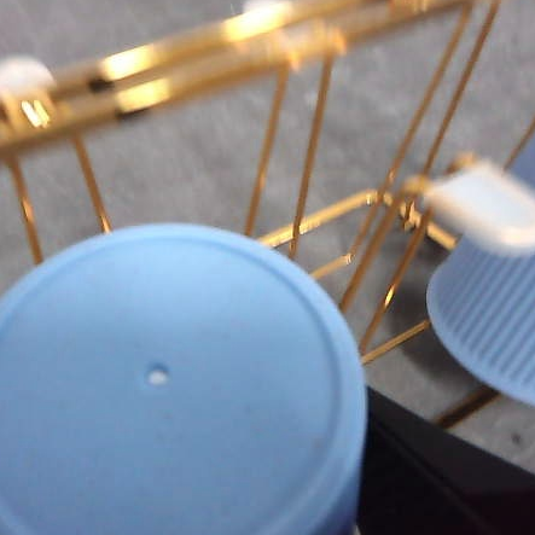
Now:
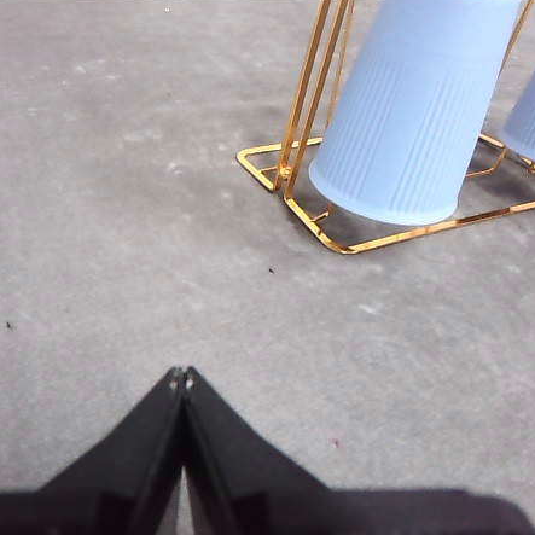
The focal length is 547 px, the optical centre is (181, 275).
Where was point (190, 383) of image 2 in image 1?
on the gripper
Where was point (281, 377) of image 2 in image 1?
out of view
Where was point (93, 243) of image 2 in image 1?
out of view
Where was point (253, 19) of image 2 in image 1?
[102, 31]
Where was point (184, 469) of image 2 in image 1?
on the gripper
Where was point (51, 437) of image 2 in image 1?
out of view
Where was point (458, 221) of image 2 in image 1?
hidden
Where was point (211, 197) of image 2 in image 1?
out of view
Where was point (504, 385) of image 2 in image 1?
out of view
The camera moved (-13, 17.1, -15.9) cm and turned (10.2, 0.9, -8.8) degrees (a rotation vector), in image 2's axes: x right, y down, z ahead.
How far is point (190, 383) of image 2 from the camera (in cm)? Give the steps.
In image 1: it moves with the camera, so can't triangulate
Estimated depth ~ 11.9 cm
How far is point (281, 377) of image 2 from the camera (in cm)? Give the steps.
In image 1: out of view, so can't triangulate
Estimated depth ~ 25.6 cm
